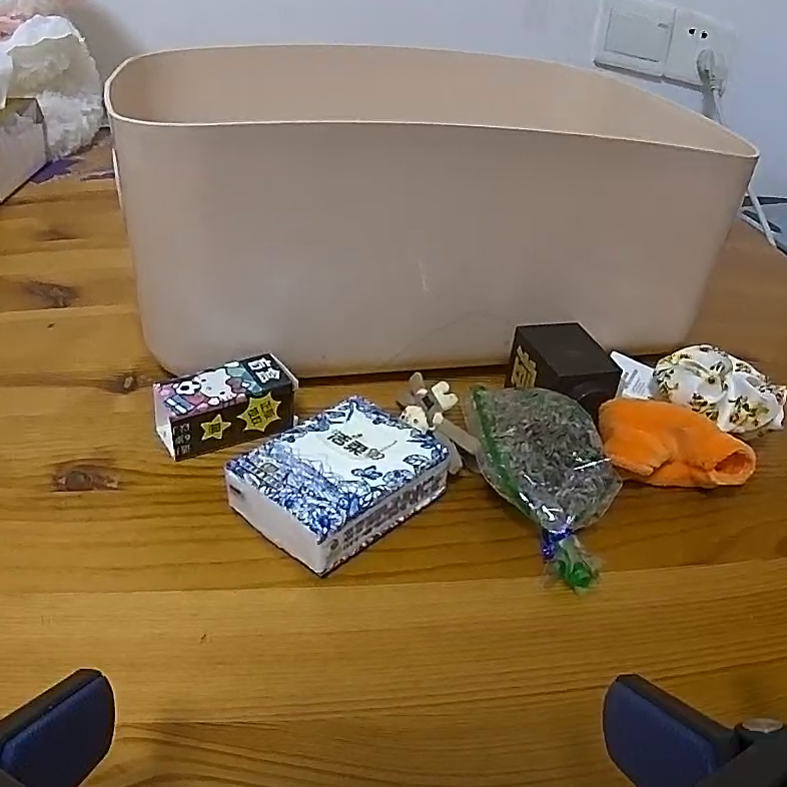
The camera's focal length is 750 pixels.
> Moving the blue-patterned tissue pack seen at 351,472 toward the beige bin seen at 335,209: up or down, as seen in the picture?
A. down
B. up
B
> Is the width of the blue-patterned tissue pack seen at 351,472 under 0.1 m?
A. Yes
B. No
A
